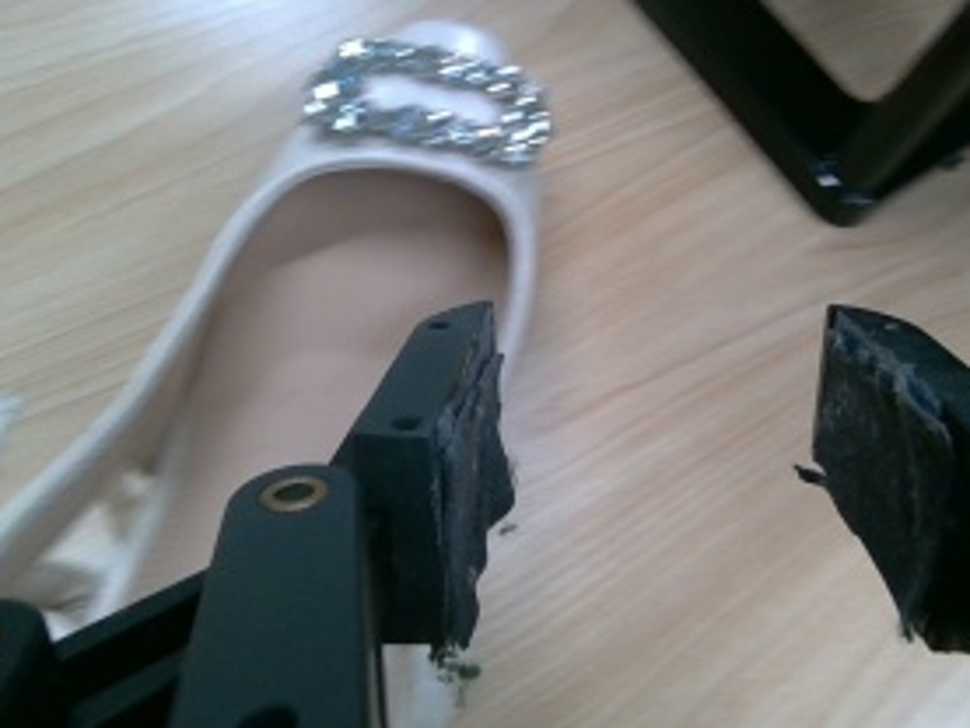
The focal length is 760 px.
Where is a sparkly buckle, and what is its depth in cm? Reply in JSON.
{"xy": [506, 141], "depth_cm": 18.1}
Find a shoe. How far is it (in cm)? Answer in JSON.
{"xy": [379, 232], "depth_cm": 19.6}
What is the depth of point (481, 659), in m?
0.17
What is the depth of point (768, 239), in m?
0.24
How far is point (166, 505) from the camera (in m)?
0.17
